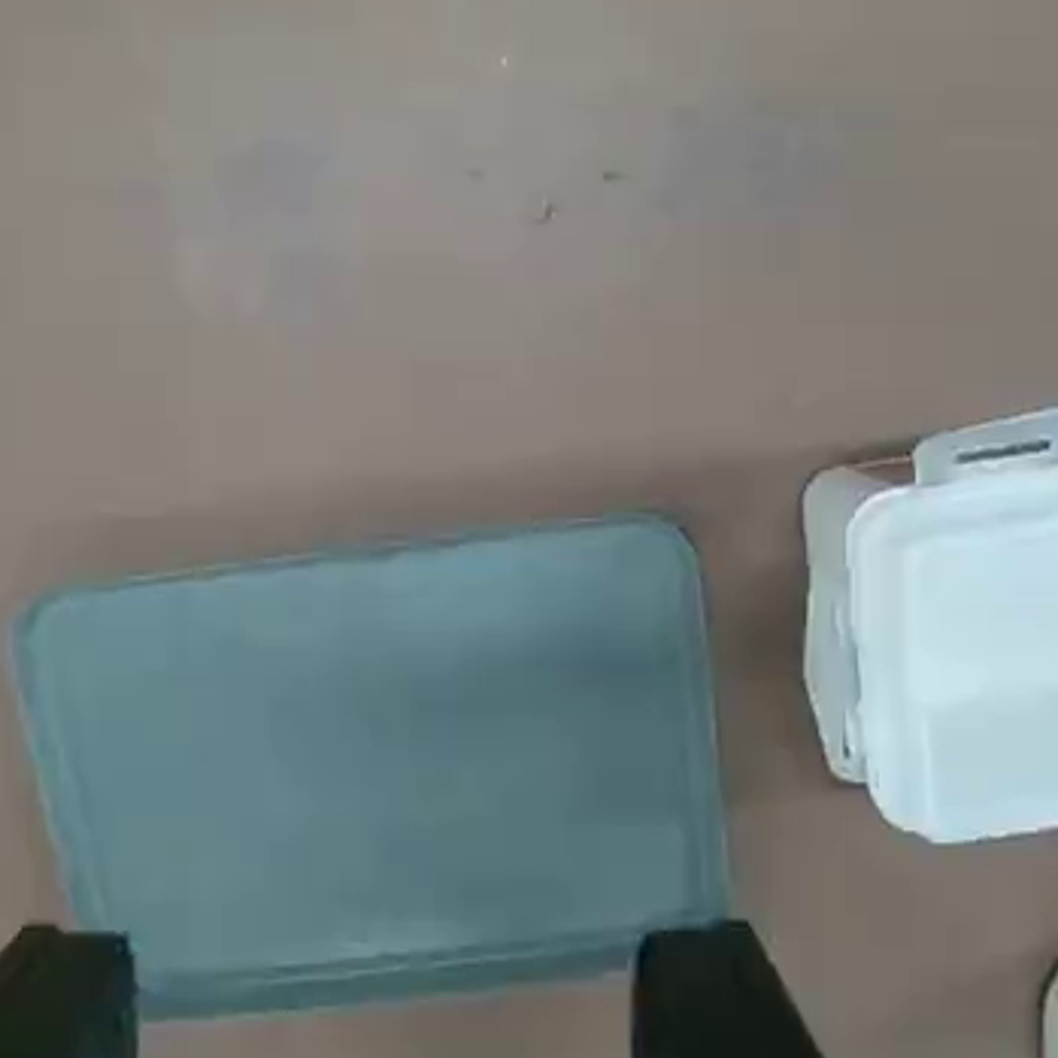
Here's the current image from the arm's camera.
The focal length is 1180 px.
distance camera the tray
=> ~61.3 centimetres
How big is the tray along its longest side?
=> ~35.3 centimetres
